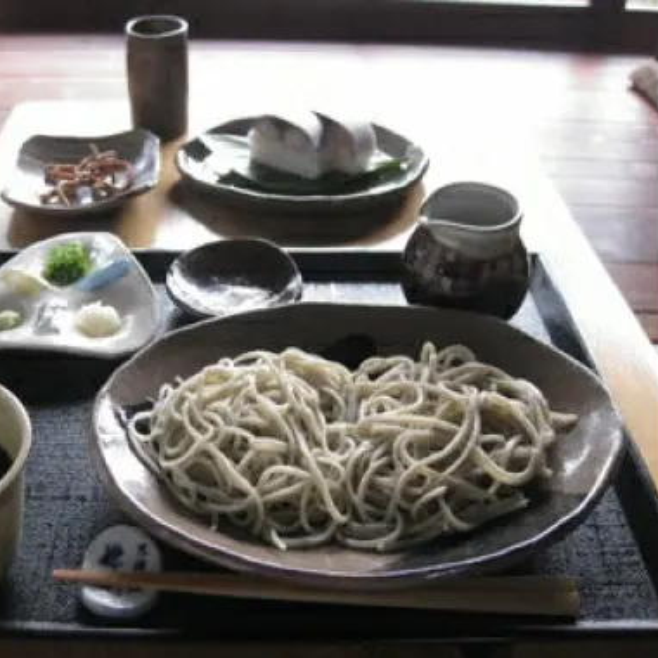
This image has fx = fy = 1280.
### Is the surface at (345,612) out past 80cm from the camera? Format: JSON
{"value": false}

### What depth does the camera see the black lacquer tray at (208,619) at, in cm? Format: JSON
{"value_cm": 52.7}

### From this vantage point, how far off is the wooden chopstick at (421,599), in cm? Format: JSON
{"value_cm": 51.4}

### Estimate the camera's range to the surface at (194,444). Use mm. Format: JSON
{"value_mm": 569}

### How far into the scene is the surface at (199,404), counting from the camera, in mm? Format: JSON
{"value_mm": 593}

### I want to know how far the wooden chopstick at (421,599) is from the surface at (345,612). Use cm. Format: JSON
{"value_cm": 3.4}

